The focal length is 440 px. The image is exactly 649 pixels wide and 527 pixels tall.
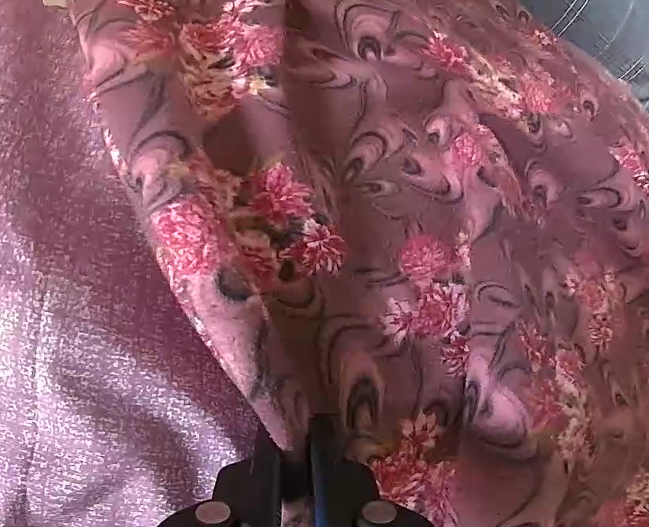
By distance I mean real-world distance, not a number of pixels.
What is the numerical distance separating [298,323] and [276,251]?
0.022m

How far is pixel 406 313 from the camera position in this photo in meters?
0.132

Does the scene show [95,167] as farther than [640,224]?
No

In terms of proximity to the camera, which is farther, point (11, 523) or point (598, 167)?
point (598, 167)

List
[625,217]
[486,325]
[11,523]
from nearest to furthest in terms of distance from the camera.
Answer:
[11,523] → [486,325] → [625,217]

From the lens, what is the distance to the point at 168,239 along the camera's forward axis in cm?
10.6

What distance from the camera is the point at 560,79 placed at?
27.6 centimetres

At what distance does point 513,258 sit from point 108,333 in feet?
0.508

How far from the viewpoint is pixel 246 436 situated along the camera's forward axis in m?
0.110

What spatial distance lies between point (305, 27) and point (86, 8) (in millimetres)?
96

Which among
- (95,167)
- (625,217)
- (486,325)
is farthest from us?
(625,217)

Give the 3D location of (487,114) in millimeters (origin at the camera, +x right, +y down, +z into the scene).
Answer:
(83, -78, 204)

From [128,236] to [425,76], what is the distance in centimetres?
15.1

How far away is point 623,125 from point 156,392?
387 millimetres

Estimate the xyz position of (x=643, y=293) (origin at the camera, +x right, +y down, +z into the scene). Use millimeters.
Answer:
(205, 11, 225)

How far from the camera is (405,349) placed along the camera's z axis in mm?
128

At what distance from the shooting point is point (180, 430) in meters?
0.106

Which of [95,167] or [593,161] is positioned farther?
[593,161]

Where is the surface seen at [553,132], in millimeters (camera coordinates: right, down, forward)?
(136, -81, 227)

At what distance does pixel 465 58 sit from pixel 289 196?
15.8cm

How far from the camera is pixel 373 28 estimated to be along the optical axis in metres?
0.193

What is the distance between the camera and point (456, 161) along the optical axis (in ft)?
0.562

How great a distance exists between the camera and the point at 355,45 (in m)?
0.184
